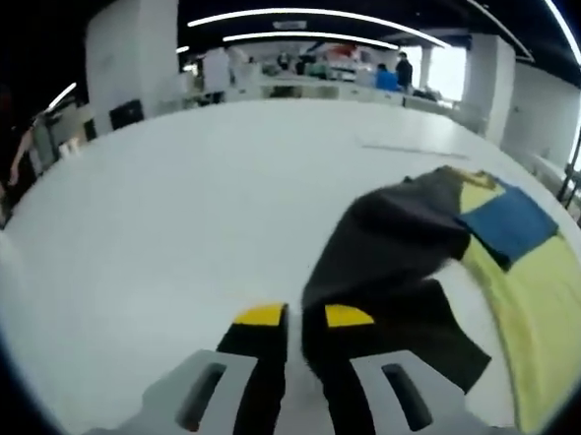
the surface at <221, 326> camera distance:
4.3 inches.
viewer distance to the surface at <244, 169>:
10.4 inches.
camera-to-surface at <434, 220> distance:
6.2 inches.
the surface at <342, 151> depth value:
12.3 inches.
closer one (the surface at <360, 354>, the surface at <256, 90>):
The surface at <360, 354>.
